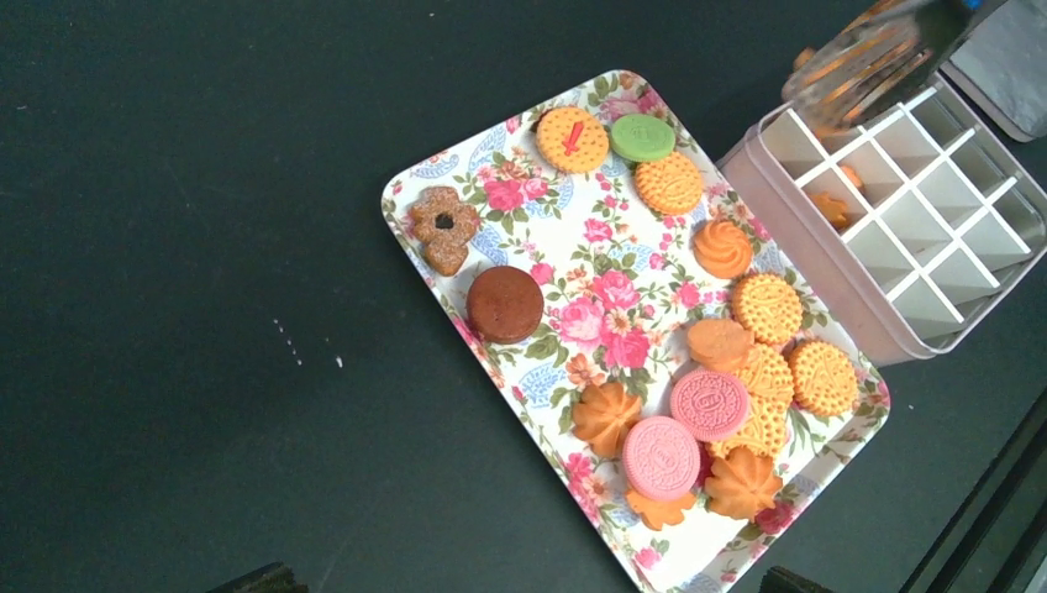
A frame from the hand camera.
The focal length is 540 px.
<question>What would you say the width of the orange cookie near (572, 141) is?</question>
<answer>Roughly 1.9 inches</answer>
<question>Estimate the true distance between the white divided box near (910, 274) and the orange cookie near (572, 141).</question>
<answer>Roughly 9.0 inches</answer>
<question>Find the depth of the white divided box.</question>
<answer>Roughly 13.1 inches</answer>
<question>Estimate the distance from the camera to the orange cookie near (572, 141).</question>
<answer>Roughly 13.7 inches</answer>
